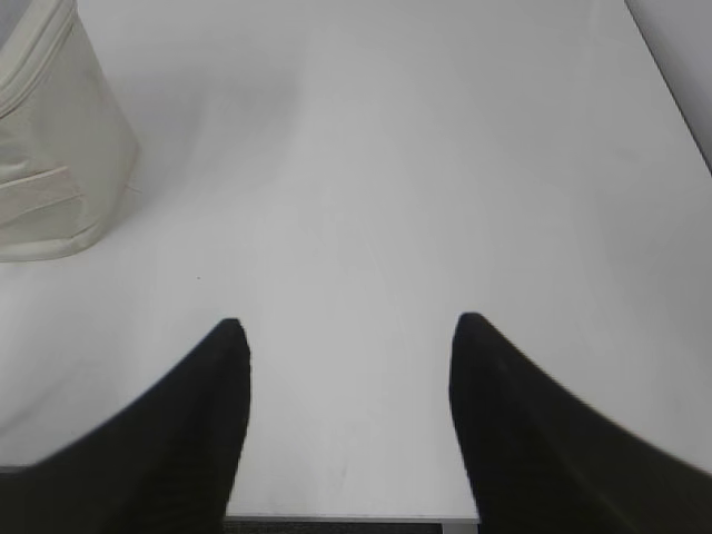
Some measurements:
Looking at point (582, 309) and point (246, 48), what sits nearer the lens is point (582, 309).
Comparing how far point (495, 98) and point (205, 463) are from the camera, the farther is point (495, 98).
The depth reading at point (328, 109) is 53.4 cm.
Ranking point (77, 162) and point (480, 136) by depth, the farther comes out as point (480, 136).
